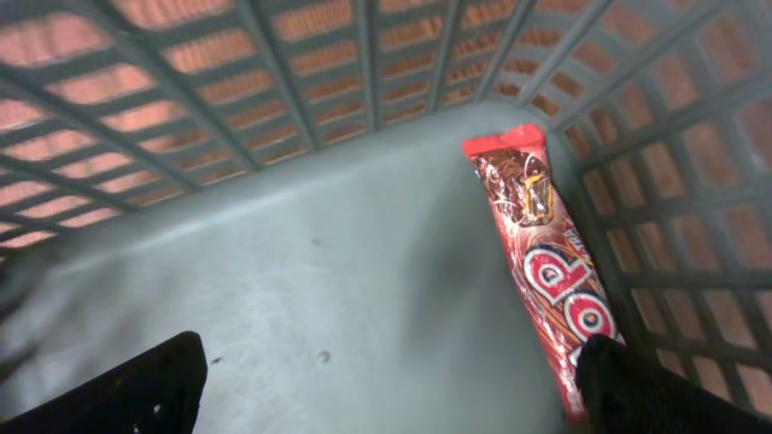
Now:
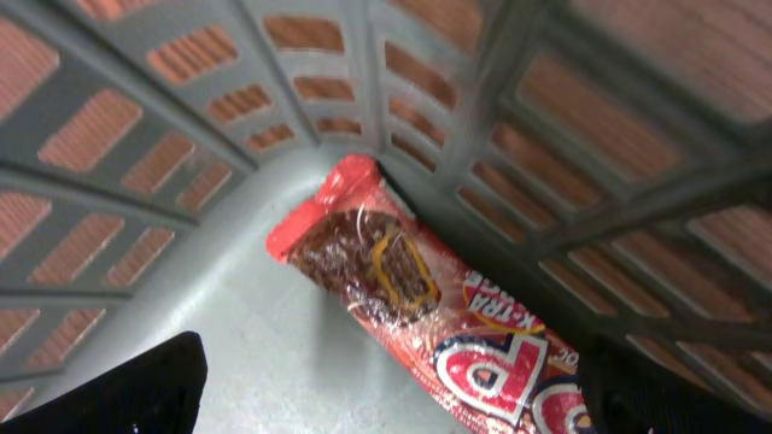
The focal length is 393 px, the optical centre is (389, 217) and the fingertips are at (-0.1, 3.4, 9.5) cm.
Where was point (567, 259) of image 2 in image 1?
[633, 230]
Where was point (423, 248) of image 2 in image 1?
[554, 192]
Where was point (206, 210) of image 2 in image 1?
[444, 108]
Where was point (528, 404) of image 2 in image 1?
[565, 297]
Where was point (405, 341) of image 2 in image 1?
[517, 234]
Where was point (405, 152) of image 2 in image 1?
[571, 138]
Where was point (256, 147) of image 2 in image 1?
[494, 91]
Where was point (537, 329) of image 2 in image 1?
[589, 263]
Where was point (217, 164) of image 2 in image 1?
[472, 88]
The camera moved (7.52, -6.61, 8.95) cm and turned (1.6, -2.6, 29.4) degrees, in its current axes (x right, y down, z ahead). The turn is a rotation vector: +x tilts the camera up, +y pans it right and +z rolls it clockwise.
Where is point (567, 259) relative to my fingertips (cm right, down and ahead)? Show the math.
In image 1: (633, 230)
Lens distortion: small
Corrected for the turn = (633, 230) rotated by (-1.6, 2.6, -29.4) degrees = (634, 112)
Parallax in y = 112 - 259 = -147 px
Pixels from centre = 112 - 217 = -105 px
Depth = (focal length × move down - pixels from centre × move ahead) / parallax = (393 × (-6.61) - (-105) × 8.95) / (-147) = (-2597.73 - (-939.75)) / (-147) = -1657.98 / (-147) = 11.3 cm
Right of the camera = (x - centre x) × depth / focal length = (567 - 389) × 11.3 / 393 = 5.1 cm
Down from the camera = (y - centre y) × depth / focal length = (259 - 217) × 11.3 / 393 = 1.2 cm
From the fingertips = (right, down, depth) - fingertips = (5.1, 1.2, 11.3) - (-0.1, 3.4, 9.5) = (5.2, -2.2, 1.8) cm
Between the fingers? no
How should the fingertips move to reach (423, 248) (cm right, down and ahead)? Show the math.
In image 1: (554, 192)
Lens distortion: small
Corrected for the turn = (554, 192) rotated by (-1.6, 2.6, -29.4) degrees = (542, 119)
Parallax in y = 119 - 248 = -129 px
Pixels from centre = 119 - 217 = -98 px
Depth = (focal length × move down - pixels from centre × move ahead) / parallax = (393 × (-6.61) - (-98) × 8.95) / (-129) = (-2597.73 - (-877.1)) / (-129) = -1720.63 / (-129) = 13.3 cm
Right of the camera = (x - centre x) × depth / focal length = (423 - 389) × 13.3 / 393 = 1.2 cm
Down from the camera = (y - centre y) × depth / focal length = (248 - 217) × 13.3 / 393 = 1.0 cm
From the fingertips = (right, down, depth) - fingertips = (1.2, 1.0, 13.3) - (-0.1, 3.4, 9.5) = (1.3, -2.4, 3.8) cm
Between the fingers? no
